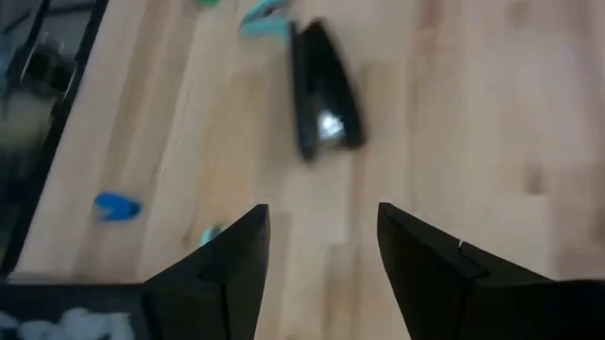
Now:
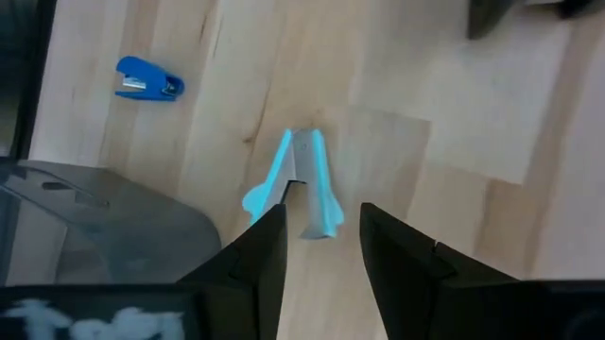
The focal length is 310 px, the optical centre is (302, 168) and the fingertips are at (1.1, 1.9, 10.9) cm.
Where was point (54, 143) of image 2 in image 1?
[39, 258]
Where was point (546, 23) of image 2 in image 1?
[342, 153]
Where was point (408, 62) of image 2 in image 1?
[275, 180]
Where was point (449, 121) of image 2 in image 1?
[302, 212]
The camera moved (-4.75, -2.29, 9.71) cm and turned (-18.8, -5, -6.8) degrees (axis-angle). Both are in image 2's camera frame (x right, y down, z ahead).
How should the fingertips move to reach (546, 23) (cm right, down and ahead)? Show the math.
In image 1: (342, 153)
Lens distortion: small
Corrected for the turn = (342, 153) rotated by (18.8, 5, 6.8) degrees = (382, 52)
Disparity in x = 382 - 546 = -164 px
Pixels from centre = 382 - 302 = 80 px
Depth = (focal length × move right - pixels from centre × move ahead) / disparity = (310 × (-4.75) - 80 × 9.71) / (-164) = (-1472.5 - 776.8) / (-164) = -2249.3 / (-164) = 13.7 cm
Right of the camera ≈ 11.0 cm
Down from the camera ≈ -6.5 cm
Offset = (right, down, depth) - fingertips = (11.0, -6.5, 13.7) - (1.1, 1.9, 10.9) = (9.9, -8.4, 2.8) cm
Would closing now pinch that exact spot? no
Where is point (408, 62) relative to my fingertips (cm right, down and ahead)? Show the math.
In image 1: (275, 180)
Lens distortion: small
Corrected for the turn = (275, 180) rotated by (18.8, 5, 6.8) degrees = (307, 74)
Disparity in x = 307 - 408 = -101 px
Pixels from centre = 307 - 302 = 5 px
Depth = (focal length × move right - pixels from centre × move ahead) / disparity = (310 × (-4.75) - 5 × 9.71) / (-101) = (-1472.5 - 48.55) / (-101) = -1521.05 / (-101) = 15.1 cm
Right of the camera = (x - centre x) × depth / focal length = (408 - 302) × 15.1 / 310 = 5.2 cm
Down from the camera = (y - centre y) × depth / focal length = (62 - 168) × 15.1 / 310 = -5.2 cm
Offset = (right, down, depth) - fingertips = (5.2, -5.2, 15.1) - (1.1, 1.9, 10.9) = (4.1, -7.1, 4.2) cm
Would closing now pinch that exact spot? no
